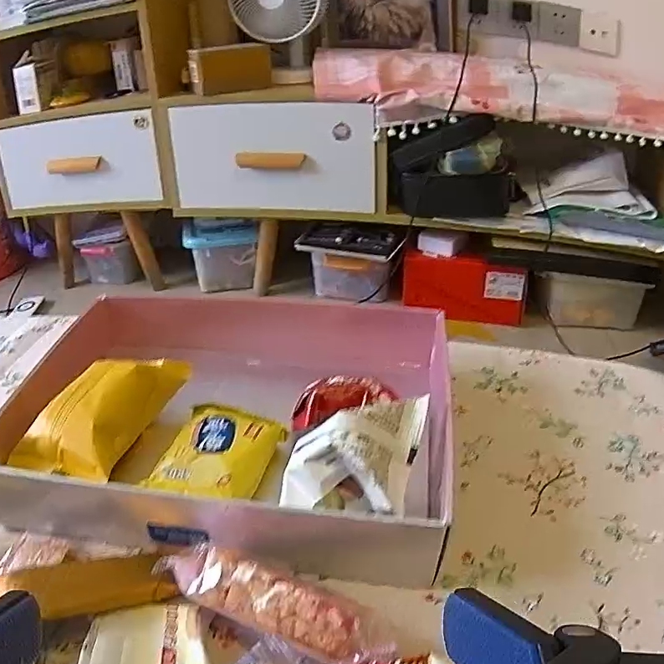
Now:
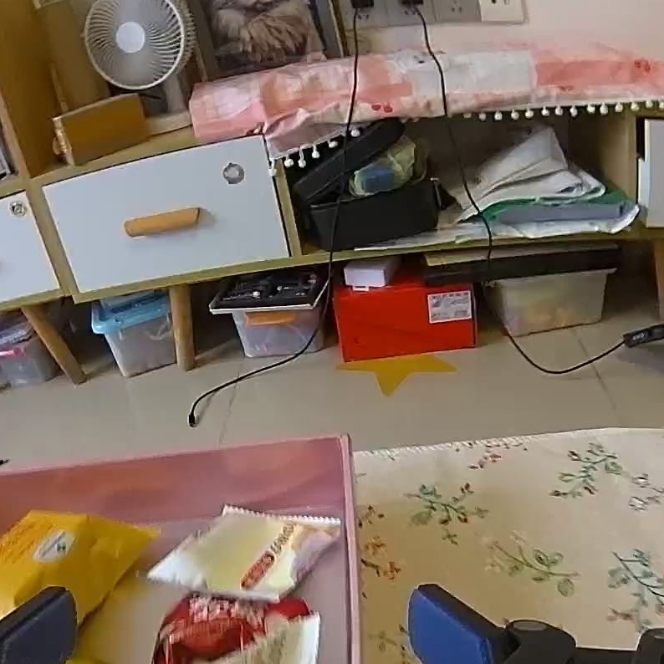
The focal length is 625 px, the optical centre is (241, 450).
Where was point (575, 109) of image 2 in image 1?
[644, 141]
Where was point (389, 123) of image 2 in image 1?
[483, 118]
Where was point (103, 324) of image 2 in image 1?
[193, 241]
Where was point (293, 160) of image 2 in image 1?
[396, 131]
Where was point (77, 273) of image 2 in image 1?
[182, 189]
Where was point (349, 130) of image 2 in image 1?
[449, 117]
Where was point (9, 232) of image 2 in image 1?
[127, 142]
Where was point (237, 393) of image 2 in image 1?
hidden
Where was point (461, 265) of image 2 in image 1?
[521, 252]
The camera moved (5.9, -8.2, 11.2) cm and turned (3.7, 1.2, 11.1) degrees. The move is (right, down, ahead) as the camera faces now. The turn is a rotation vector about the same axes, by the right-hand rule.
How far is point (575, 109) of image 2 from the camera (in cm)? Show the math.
Match in image 1: (644, 141)
Lens distortion: too large to triangulate
Estimated depth ≈ 68.2 cm
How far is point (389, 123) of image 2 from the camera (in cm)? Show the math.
Match in image 1: (483, 118)
Lens distortion: too large to triangulate
Estimated depth ≈ 75.6 cm
